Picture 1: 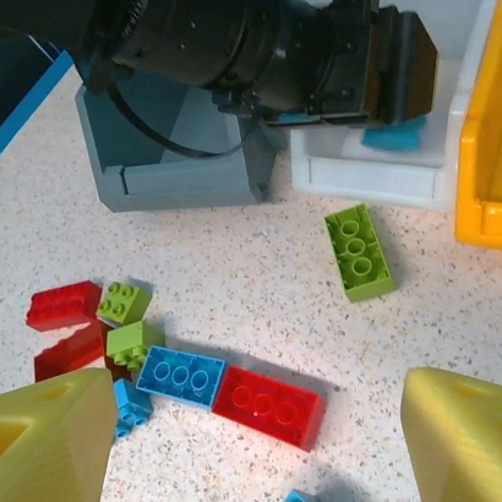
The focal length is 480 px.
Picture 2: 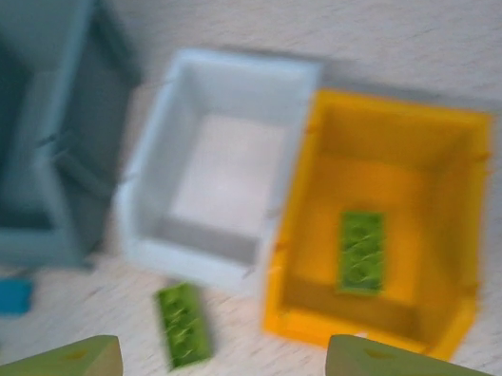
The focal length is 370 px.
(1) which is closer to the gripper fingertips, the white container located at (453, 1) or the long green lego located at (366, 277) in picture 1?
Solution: The long green lego.
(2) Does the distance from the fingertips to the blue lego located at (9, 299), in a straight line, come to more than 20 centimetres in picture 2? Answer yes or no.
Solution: Yes.
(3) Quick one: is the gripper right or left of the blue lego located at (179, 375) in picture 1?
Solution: Right.
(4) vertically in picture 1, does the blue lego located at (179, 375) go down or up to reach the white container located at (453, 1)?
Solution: Up.
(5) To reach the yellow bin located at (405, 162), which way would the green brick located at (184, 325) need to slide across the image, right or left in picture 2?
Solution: Right.
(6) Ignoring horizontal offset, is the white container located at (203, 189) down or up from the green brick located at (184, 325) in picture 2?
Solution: Up.
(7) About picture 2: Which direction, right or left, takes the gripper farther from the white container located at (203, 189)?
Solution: Right.
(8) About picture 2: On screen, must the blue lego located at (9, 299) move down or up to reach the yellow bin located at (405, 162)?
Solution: Up.
